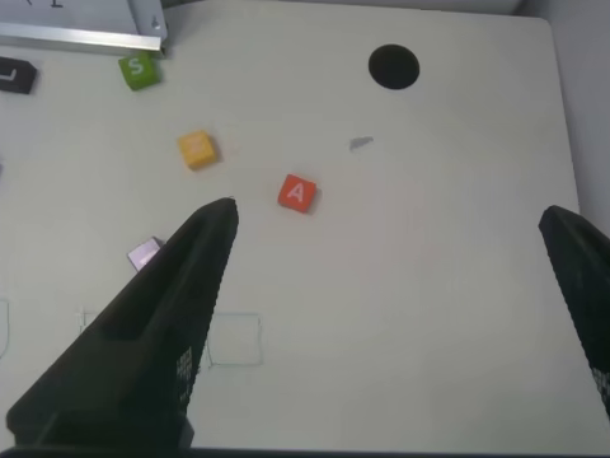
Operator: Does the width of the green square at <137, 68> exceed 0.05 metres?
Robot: No
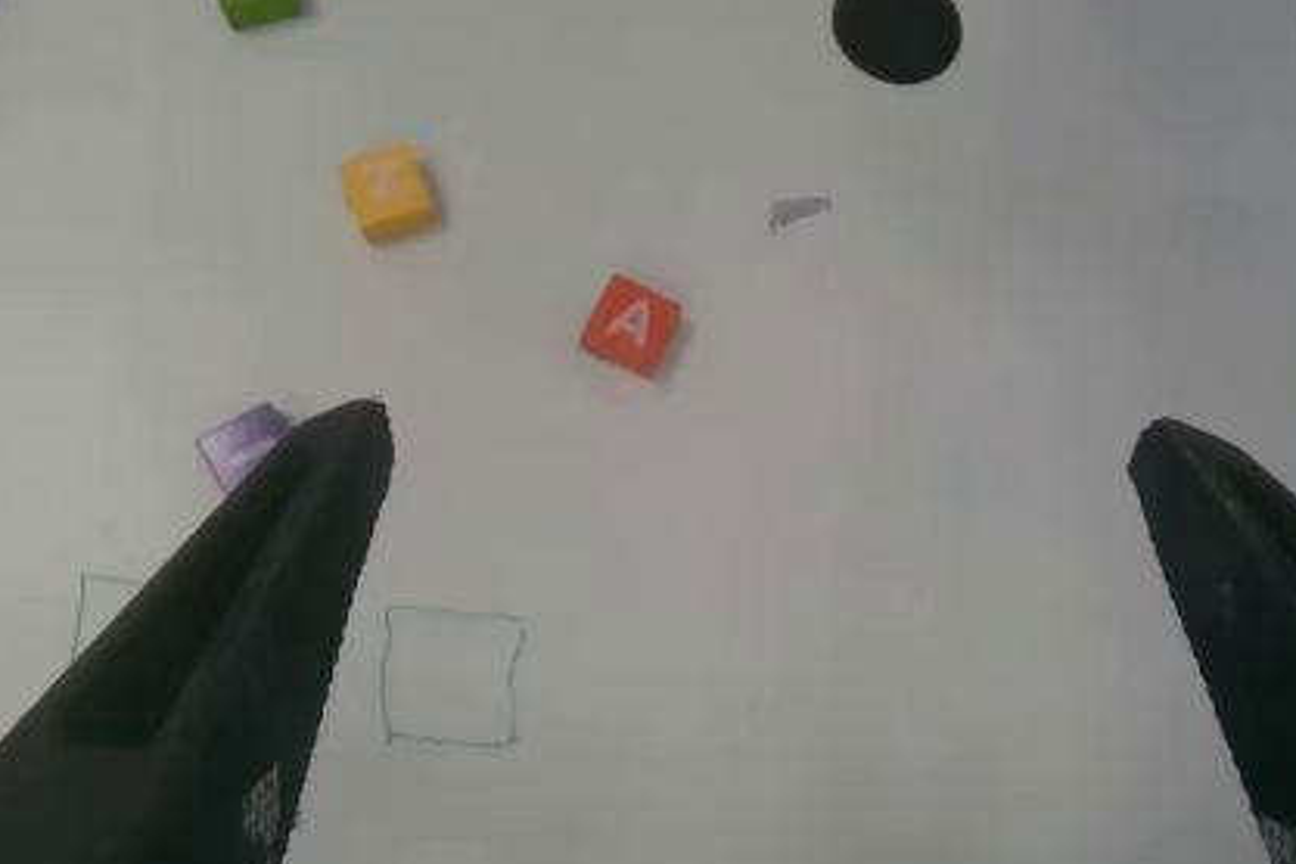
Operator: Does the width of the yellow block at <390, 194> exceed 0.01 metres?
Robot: Yes
